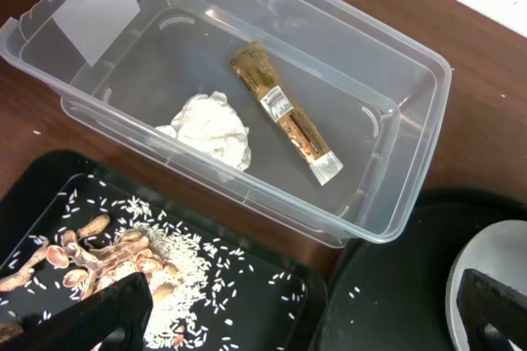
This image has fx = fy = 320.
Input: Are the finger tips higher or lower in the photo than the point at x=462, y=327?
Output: The finger tips are higher in the photo.
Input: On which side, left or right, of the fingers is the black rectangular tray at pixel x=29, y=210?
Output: left
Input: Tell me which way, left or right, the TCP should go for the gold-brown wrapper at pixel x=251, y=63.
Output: That's left.
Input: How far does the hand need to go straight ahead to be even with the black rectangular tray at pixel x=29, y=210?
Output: The black rectangular tray at pixel x=29, y=210: 16.0 cm.
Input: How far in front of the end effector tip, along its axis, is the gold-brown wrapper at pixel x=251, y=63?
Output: Something like 28.4 cm.
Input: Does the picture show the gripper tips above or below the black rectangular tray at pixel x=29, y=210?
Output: The gripper tips appear below the black rectangular tray at pixel x=29, y=210 in the picture.
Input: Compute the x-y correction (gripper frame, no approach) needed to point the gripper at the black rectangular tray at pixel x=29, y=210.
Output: Move 24.0 cm left and 7.4 cm down.
